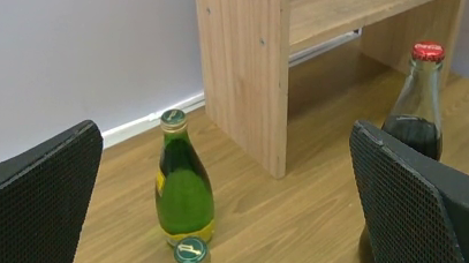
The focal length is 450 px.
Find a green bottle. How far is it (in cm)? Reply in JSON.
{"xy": [183, 193], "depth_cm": 50.6}
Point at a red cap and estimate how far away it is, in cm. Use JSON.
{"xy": [426, 51], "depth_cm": 38.2}
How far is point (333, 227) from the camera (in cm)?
57.3
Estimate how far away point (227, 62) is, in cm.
66.4
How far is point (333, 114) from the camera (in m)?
0.78
